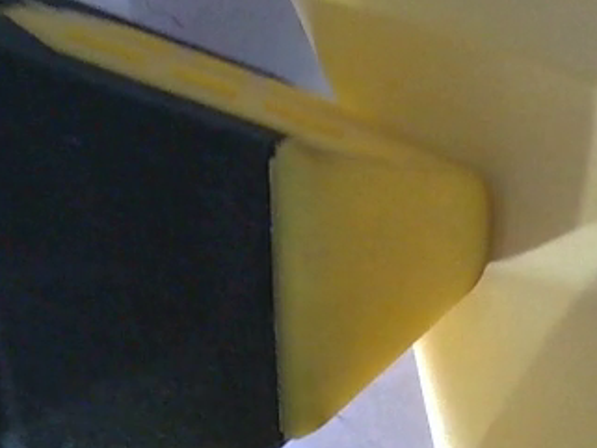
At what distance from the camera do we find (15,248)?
71 mm

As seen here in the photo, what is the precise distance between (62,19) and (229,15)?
5.1 cm

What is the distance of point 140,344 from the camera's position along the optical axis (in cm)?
7.5

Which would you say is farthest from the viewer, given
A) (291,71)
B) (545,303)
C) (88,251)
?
(291,71)

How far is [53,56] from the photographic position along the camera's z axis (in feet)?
0.223

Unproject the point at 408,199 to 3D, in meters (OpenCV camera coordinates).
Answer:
(0.013, -0.003, 0.085)

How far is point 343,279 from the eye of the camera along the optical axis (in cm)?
7.9

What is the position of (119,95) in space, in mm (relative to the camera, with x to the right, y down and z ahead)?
(-16, -11, 68)

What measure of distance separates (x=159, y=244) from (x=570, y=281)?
5.3 cm

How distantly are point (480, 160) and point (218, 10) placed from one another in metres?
0.061

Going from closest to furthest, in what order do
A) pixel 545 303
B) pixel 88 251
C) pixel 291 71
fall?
1. pixel 88 251
2. pixel 545 303
3. pixel 291 71

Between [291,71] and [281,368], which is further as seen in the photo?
[291,71]

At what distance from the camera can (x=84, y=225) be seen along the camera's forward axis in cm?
7.1

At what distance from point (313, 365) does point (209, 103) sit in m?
0.030

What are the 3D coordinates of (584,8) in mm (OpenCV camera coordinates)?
(33, -25, 87)

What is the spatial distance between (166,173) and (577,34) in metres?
0.052

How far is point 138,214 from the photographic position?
2.80 inches

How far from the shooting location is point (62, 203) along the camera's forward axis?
0.070m

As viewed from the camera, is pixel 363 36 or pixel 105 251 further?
pixel 363 36

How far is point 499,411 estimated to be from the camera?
105mm

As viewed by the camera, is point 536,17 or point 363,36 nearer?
point 536,17

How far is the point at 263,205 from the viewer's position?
0.072 metres
